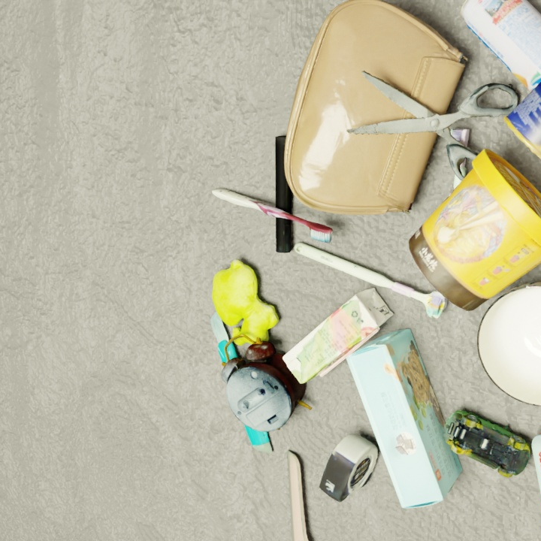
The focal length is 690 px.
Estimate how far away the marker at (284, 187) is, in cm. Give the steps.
Edge pixels: (284, 135), (284, 253)
True size across the view ≈ 13.3 cm
Size in pixels = 253 - 135 = 118 px
Distance = focal length · true size / size in pixels = 690 · 13.3 / 118 = 77.8 cm
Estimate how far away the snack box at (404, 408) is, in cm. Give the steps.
Edge pixels: (376, 338), (438, 503)
True size across the view ≈ 18.7 cm
Size in pixels = √((438 - 376)² + (503 - 338)²) = 176 px
Distance = focal length · true size / size in pixels = 690 · 18.7 / 176 = 73.3 cm
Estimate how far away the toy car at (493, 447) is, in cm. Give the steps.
Edge pixels: (446, 423), (527, 462)
True size across the view ≈ 9.5 cm
Size in pixels = √((527 - 446)² + (462 - 423)²) = 90 px
Distance = focal length · true size / size in pixels = 690 · 9.5 / 90 = 72.8 cm
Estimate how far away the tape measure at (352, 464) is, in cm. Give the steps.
Edge pixels: (366, 438), (332, 498)
True size across the view ≈ 7.7 cm
Size in pixels = √((366 - 332)² + (498 - 438)²) = 69 px
Distance = focal length · true size / size in pixels = 690 · 7.7 / 69 = 77.0 cm
